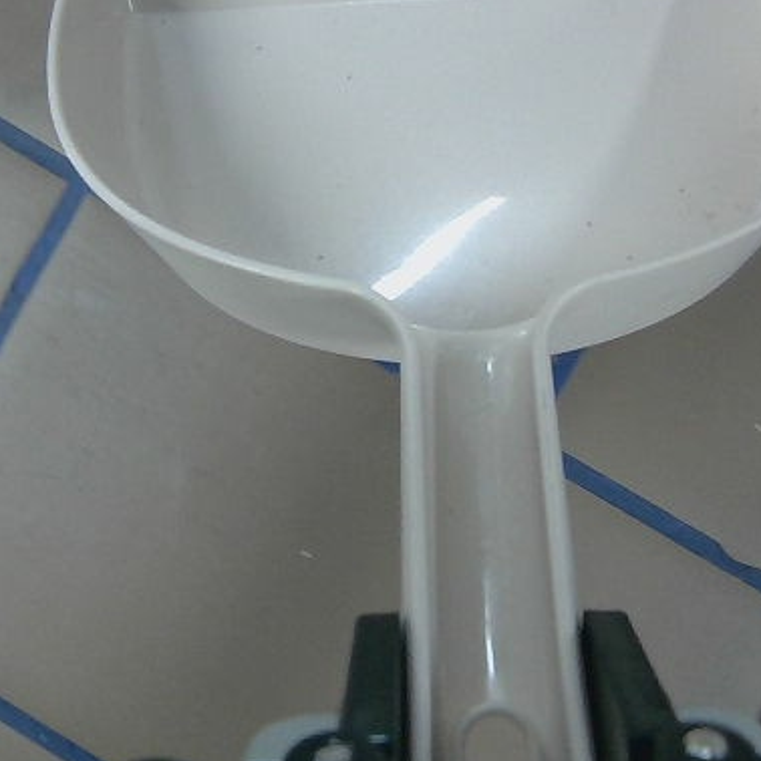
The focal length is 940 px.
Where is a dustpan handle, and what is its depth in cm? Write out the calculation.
Position in the image: (494, 691)
Opposite edges: (406, 576), (571, 571)
Size in the image = sqrt((571 - 406)^2 + (576 - 571)^2) = 165 px
Real size: about 2.7 cm
Depth = focal length * real size / size in the image = 940 * 2.7 / 165 = 15.4 cm
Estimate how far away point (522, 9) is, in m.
0.28
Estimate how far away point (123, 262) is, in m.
0.44
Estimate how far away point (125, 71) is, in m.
0.27
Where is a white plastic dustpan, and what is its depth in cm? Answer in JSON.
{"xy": [453, 162], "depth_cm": 26.9}
